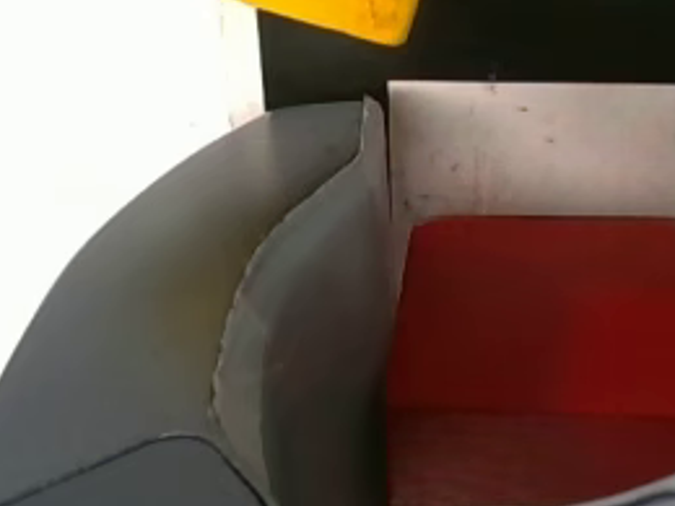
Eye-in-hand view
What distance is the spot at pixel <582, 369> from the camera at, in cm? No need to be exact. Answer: around 12 cm
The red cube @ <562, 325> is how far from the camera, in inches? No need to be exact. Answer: around 5 in
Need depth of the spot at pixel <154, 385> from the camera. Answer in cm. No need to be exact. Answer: around 8 cm
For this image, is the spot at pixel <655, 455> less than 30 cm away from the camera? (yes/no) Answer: yes
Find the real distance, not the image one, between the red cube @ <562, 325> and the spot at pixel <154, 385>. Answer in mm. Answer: around 63 mm
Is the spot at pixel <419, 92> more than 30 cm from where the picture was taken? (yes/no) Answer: no
